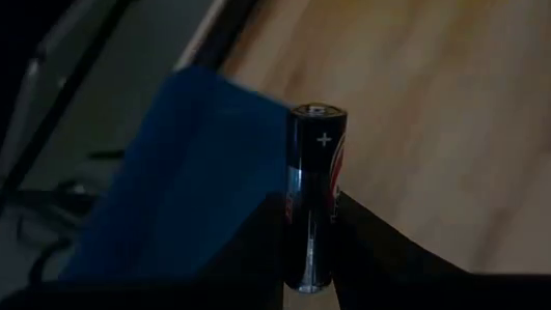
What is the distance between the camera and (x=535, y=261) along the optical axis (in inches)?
8.44

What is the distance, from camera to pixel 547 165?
22.3 cm

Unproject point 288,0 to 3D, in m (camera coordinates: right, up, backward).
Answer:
(0.012, 0.133, -0.286)

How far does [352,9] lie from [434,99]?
0.323 feet

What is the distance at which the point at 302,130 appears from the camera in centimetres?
7.4

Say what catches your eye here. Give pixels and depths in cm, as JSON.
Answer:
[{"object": "blue bin", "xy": [186, 181], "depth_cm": 26.1}]

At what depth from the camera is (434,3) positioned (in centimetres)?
26.0

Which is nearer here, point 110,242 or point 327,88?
point 110,242

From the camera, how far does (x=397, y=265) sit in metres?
0.061

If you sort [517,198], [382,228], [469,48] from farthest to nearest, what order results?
[469,48], [517,198], [382,228]

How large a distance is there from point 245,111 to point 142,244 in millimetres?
132

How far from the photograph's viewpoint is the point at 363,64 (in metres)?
0.262

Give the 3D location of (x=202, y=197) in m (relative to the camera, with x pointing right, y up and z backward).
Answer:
(-0.055, -0.032, -0.258)

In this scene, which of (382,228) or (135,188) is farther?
(135,188)

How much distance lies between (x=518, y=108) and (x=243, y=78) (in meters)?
0.206

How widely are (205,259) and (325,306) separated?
0.304ft

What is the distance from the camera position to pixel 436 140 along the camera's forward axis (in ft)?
0.790

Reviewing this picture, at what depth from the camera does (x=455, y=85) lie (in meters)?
0.245
